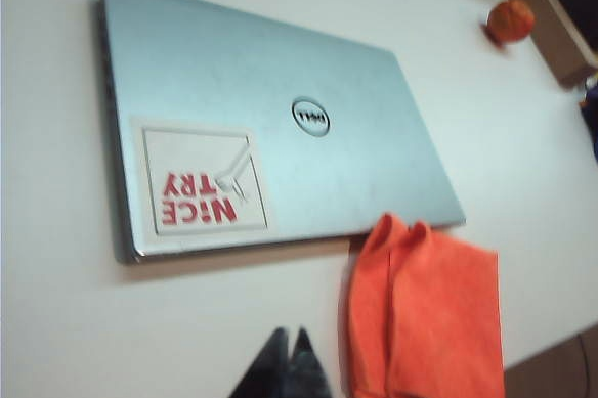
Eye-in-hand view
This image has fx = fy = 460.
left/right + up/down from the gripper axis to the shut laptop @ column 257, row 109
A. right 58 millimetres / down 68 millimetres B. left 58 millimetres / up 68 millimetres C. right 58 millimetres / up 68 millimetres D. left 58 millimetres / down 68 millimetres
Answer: D
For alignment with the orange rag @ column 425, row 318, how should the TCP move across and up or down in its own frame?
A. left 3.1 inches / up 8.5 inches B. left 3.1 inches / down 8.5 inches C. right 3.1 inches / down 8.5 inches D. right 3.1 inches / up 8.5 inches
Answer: C
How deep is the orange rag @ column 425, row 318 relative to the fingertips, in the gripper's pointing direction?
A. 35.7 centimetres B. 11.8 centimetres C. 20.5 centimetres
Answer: C
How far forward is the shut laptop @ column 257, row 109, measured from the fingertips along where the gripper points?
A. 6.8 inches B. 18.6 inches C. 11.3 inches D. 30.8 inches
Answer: C
